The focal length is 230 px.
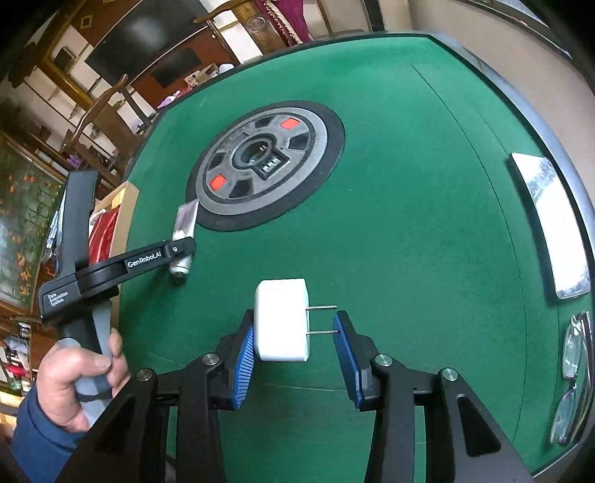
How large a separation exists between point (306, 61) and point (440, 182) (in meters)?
0.395

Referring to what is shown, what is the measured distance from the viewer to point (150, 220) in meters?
0.311

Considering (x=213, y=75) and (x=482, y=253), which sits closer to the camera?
(x=482, y=253)

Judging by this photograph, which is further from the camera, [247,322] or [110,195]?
[110,195]

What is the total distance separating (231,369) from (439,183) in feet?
0.706

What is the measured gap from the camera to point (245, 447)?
0.488 ft

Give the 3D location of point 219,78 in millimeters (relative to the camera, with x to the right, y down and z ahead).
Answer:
(-210, -499, 469)

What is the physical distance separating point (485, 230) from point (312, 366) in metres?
0.184

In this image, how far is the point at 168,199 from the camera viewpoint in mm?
310

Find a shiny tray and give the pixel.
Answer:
(550, 222)

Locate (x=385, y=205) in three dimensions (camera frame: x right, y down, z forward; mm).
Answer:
(79, -45, 185)

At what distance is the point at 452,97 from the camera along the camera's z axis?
19.8cm

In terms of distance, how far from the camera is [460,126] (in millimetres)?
182

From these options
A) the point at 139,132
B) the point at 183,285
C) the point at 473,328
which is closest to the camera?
the point at 473,328

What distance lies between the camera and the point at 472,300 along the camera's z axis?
0.434 ft

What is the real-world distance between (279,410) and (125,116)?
10.269ft

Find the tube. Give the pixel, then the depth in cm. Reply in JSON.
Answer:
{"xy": [184, 222], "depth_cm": 25.5}

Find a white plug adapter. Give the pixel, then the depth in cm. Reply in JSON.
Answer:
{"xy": [281, 319], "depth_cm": 9.9}

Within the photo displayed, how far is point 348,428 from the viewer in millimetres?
132

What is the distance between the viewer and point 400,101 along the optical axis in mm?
223
